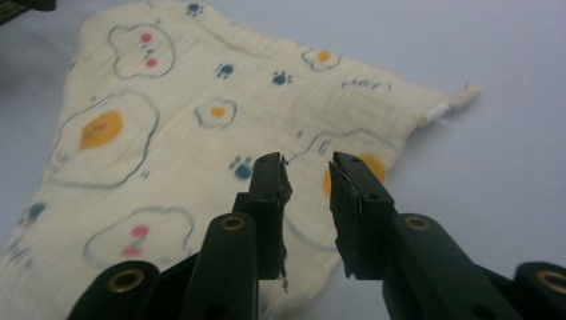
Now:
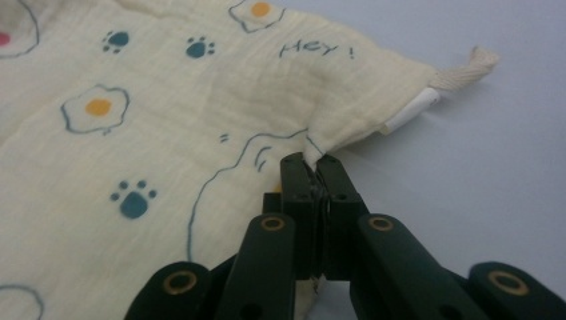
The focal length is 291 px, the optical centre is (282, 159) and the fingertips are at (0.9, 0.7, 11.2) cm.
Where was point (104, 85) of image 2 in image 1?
[219, 98]
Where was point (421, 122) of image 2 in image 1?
[436, 126]
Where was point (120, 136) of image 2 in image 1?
[233, 130]
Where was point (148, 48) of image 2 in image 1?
[247, 77]
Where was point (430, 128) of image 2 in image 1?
[442, 131]
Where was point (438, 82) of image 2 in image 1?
[447, 100]
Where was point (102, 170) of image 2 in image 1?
[223, 150]
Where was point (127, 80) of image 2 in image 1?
[234, 96]
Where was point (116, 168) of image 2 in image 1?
[232, 149]
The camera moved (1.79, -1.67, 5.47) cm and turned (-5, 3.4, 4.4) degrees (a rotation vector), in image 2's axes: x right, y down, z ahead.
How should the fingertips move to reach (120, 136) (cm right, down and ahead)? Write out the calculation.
In image 1: (233, 130)
Lens distortion: small
With the camera's turn undone = (233, 130) rotated by (5, -3.4, -4.4) degrees = (211, 108)
Parallax in x = 211 − 120 = 91 px
Pixels from centre = 211 − 282 = -71 px
Depth = (focal length × move right − pixels from centre × move ahead) ÷ parallax = (291 × 1.79 − (-71) × 5.47) ÷ 91 = (520.89 − (-388.37)) ÷ 91 = 909.26 ÷ 91 = 10.0 cm
Right of the camera = (x − centre x) × depth ÷ focal length = (120 − 282) × 10.0 ÷ 291 = -5.6 cm
Down from the camera = (y − centre y) × depth ÷ focal length = (136 − 159) × 10.0 ÷ 291 = -0.8 cm
From the fingertips = (right, down, depth) − fingertips = (-5.6, -0.8, 10.0) − (0.9, 0.7, 11.2) = (-6.5, -1.5, -1.2) cm
Between the fingers? no
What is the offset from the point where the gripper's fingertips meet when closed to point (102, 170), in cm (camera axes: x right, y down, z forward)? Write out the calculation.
In image 1: (223, 150)
Lens distortion: small
With the camera's turn undone = (223, 150) rotated by (5, -3.4, -4.4) degrees = (203, 129)
Parallax in x = 203 − 102 = 101 px
Pixels from centre = 203 − 282 = -79 px
Depth = (focal length × move right − pixels from centre × move ahead) ÷ parallax = (291 × 1.79 − (-79) × 5.47) ÷ 101 = (520.89 − (-432.13)) ÷ 101 = 953.02 ÷ 101 = 9.4 cm
Right of the camera = (x − centre x) × depth ÷ focal length = (102 − 282) × 9.4 ÷ 291 = -5.8 cm
Down from the camera = (y − centre y) × depth ÷ focal length = (170 − 159) × 9.4 ÷ 291 = 0.4 cm
From the fingertips = (right, down, depth) − fingertips = (-5.8, 0.4, 9.4) − (0.9, 0.7, 11.2) = (-6.7, -0.3, -1.8) cm
Between the fingers? no
